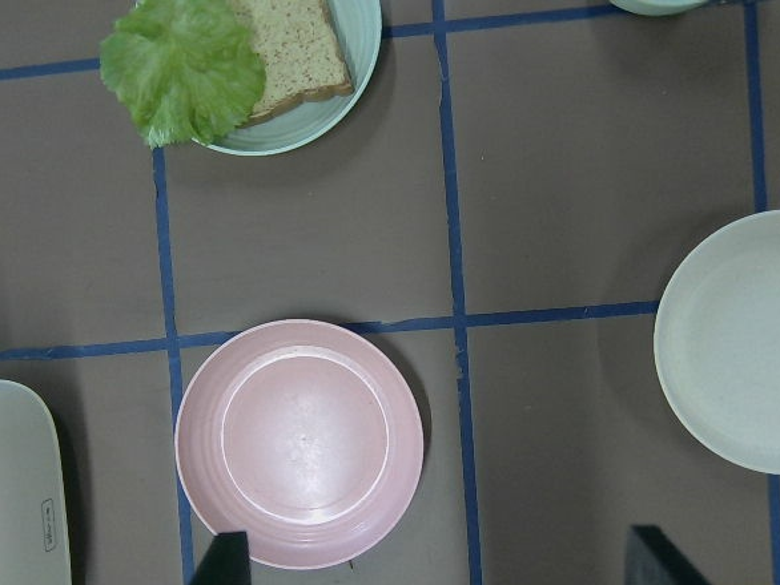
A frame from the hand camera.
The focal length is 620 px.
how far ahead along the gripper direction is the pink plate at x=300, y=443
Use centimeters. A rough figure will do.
Around 35 cm forward.
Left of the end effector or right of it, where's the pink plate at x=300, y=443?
Looks like left.
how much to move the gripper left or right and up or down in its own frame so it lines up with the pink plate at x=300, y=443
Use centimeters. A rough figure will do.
It's 9 cm left and 8 cm down.
